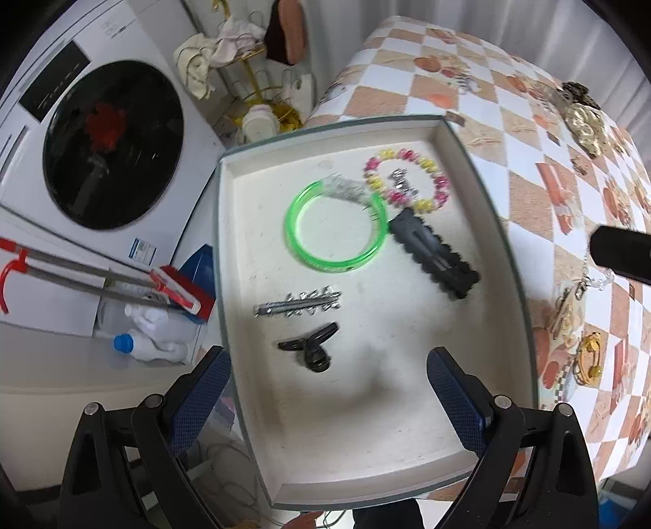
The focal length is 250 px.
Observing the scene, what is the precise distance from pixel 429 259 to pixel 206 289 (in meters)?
0.799

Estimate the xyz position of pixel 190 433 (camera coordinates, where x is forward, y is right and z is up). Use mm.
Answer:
(65, -48, -54)

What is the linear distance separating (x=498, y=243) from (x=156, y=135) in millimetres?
840

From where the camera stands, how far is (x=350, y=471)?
15.3 centimetres

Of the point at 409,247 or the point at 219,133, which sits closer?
the point at 409,247

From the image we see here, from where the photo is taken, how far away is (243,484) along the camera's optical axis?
630 mm

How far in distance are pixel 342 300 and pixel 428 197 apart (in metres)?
0.112

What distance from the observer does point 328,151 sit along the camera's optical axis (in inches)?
8.27

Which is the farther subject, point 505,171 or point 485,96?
point 485,96

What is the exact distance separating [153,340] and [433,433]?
775 millimetres

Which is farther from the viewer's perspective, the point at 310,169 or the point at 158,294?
the point at 158,294

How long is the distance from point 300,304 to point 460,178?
0.171m

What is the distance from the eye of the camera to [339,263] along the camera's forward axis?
0.174 meters

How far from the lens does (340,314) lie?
17.9 centimetres

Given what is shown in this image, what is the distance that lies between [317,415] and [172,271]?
0.767 metres

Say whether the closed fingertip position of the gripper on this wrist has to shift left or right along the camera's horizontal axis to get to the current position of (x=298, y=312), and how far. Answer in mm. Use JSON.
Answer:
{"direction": "left", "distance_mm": 22}

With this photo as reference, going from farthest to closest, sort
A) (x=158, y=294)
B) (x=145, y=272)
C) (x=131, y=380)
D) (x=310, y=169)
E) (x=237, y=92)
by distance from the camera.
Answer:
(x=237, y=92)
(x=145, y=272)
(x=158, y=294)
(x=131, y=380)
(x=310, y=169)

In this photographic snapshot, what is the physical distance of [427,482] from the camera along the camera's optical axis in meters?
0.125

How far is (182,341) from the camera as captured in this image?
719 millimetres

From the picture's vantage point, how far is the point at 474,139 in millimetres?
209

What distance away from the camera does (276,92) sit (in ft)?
2.779

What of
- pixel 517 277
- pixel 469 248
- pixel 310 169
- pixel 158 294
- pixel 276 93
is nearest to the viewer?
pixel 517 277

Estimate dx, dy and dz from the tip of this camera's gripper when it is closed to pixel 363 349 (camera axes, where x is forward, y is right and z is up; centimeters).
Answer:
(4.1, 2.5, -1.6)

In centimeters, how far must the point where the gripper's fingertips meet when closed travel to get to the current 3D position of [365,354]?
5.2

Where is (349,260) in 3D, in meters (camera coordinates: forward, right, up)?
(0.174, 0.015, 0.012)

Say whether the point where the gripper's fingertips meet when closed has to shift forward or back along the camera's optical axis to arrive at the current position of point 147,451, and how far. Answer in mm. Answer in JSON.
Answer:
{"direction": "back", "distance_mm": 89}

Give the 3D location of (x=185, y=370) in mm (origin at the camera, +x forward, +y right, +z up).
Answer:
(698, -474, -306)
